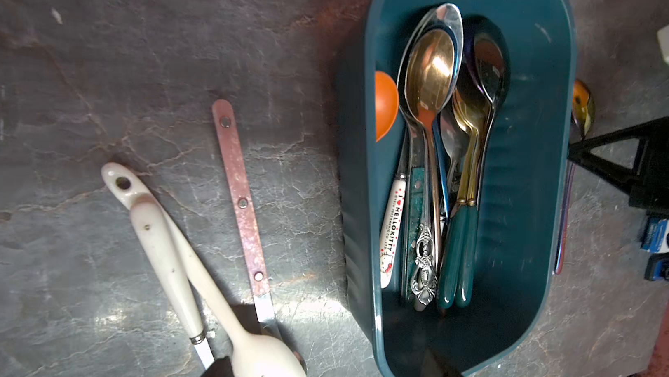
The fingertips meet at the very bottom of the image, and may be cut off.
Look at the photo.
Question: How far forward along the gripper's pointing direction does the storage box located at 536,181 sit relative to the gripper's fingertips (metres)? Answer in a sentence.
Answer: The axial distance from the jaws to the storage box located at 536,181 is 0.141 metres.

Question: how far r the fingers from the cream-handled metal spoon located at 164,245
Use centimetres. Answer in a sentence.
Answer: The gap from the gripper tips to the cream-handled metal spoon located at 164,245 is around 11.4 centimetres.

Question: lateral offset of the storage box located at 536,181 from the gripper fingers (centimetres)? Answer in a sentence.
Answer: The left-right offset of the storage box located at 536,181 with respect to the end effector is 16.1 centimetres to the right.

